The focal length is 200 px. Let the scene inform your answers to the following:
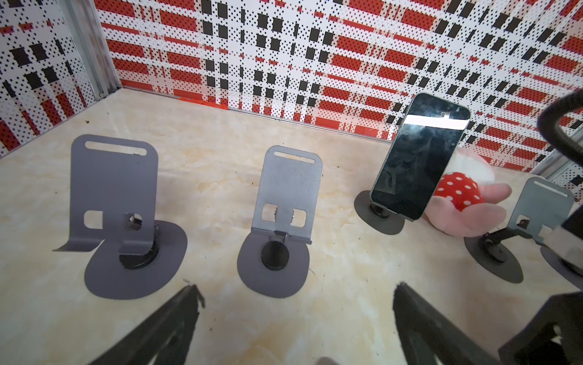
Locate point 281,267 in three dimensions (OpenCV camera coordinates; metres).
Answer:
(-0.016, 0.093, 0.235)

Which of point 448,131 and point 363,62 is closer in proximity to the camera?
point 448,131

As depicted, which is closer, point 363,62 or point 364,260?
point 364,260

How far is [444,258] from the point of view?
29.8cm

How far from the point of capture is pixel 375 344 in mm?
203

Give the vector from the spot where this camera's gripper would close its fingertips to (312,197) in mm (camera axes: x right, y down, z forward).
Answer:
(17, -35, 110)

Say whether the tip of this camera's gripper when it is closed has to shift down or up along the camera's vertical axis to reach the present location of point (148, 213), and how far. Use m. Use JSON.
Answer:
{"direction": "up", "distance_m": 0.025}

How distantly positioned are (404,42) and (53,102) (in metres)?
0.706

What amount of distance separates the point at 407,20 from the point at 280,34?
263 mm

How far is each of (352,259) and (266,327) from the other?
0.421ft

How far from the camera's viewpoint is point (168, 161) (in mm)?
319

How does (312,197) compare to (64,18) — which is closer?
(312,197)

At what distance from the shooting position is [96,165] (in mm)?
159

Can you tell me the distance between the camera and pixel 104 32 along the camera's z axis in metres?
0.420

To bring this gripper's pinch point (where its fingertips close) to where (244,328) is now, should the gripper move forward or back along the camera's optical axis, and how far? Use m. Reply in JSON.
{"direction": "forward", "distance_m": 0.096}

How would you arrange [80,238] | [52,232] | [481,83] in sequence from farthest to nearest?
[481,83]
[52,232]
[80,238]

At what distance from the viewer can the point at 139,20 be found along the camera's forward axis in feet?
1.354

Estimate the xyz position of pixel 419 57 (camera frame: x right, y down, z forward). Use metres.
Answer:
(0.280, -0.261, 0.468)

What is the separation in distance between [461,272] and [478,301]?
0.118 feet

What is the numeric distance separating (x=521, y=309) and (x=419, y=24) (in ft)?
1.601

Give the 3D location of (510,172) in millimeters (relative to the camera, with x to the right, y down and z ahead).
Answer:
(586, -19, 561)

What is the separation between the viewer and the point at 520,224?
28.3cm

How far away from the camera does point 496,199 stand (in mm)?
321

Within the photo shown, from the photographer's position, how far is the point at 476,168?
350mm

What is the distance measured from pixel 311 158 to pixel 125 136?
33.1 centimetres

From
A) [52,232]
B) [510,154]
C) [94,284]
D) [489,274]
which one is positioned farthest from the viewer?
[510,154]

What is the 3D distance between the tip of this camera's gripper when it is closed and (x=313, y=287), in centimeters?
15.1
